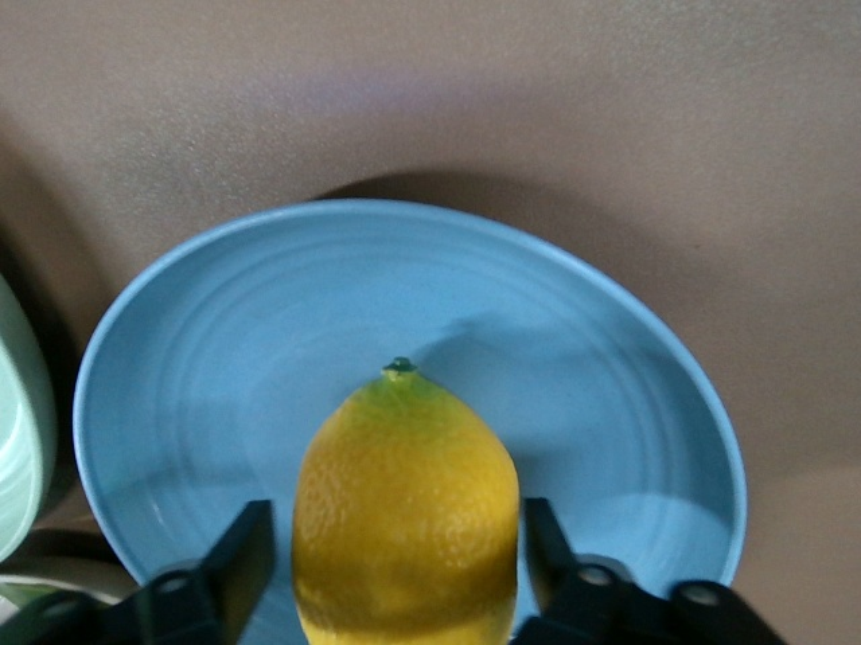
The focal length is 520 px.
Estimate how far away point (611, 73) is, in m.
0.13
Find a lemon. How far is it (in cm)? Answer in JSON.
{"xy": [404, 496], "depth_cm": 11.4}
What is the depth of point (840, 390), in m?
0.15
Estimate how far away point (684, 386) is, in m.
0.14
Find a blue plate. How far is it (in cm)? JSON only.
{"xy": [242, 350], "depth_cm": 16.0}
